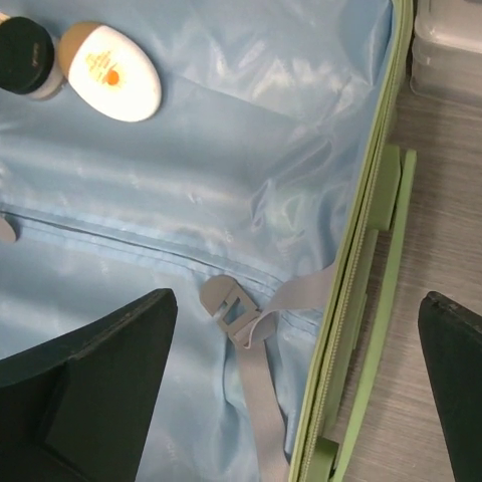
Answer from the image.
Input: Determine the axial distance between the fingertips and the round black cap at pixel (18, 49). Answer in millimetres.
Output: The round black cap at pixel (18, 49) is 272 mm ahead.
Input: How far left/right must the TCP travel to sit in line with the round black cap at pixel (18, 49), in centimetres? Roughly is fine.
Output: About 23 cm to the left.
